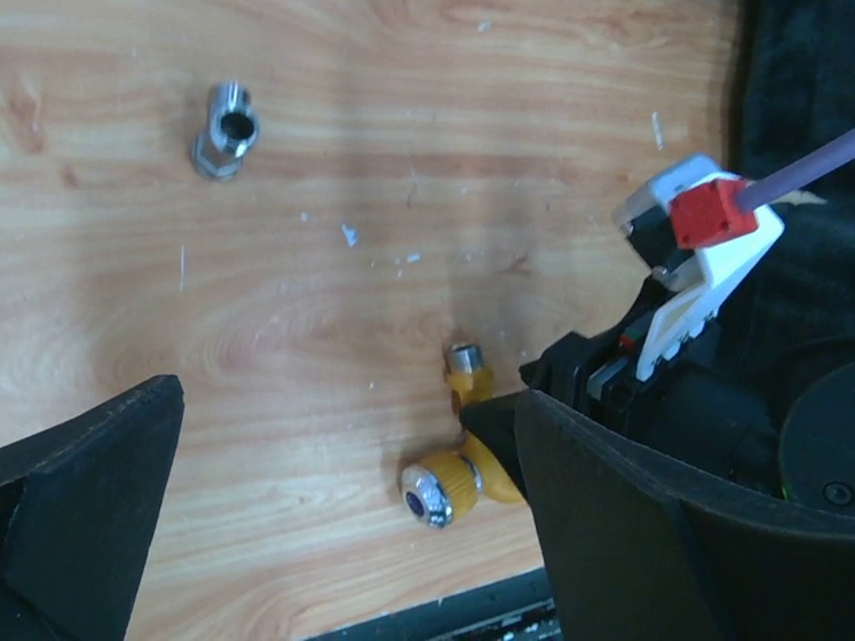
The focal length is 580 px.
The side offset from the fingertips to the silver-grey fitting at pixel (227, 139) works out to 5.5 cm left.
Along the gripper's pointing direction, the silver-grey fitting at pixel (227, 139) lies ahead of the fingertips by 14.0 cm.
